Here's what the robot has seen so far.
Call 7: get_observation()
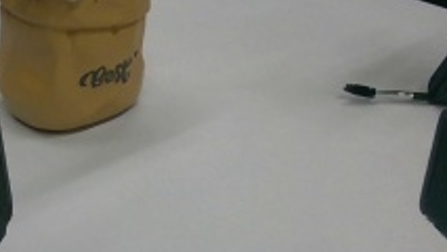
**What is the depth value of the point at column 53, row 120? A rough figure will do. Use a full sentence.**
From the look of it, the point at column 53, row 120 is 23 cm from the camera.

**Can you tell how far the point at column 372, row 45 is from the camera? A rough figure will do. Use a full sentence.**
The z-distance from the camera to the point at column 372, row 45 is 45 cm.

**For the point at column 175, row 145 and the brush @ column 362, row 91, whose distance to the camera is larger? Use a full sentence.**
Of the point at column 175, row 145 and the brush @ column 362, row 91, the one with the larger depth is the brush @ column 362, row 91.

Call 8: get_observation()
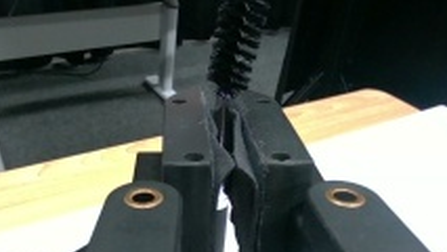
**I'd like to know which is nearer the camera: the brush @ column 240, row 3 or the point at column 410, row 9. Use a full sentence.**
Looking at the brush @ column 240, row 3 and the point at column 410, row 9, the camera sits closer to the brush @ column 240, row 3.

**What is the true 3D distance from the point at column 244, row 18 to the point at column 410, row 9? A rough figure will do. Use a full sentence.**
The real-world distance between the point at column 244, row 18 and the point at column 410, row 9 is approximately 126 cm.

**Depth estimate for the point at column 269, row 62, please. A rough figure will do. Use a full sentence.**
The point at column 269, row 62 lies at roughly 249 cm from the camera.

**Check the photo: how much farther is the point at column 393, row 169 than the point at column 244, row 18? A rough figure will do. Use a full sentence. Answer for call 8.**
Along the optical axis, the point at column 393, row 169 is offset behind the point at column 244, row 18 by 34 cm.

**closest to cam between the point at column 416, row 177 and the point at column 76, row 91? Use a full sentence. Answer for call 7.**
Of the point at column 416, row 177 and the point at column 76, row 91, nearest the camera position is the point at column 76, row 91.

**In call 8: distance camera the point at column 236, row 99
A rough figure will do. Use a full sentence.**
The point at column 236, row 99 lies at roughly 11 cm from the camera.

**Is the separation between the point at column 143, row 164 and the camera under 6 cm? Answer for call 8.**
no

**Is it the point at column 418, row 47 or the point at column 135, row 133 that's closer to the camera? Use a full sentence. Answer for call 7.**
Of the point at column 418, row 47 and the point at column 135, row 133, nearest the camera position is the point at column 135, row 133.

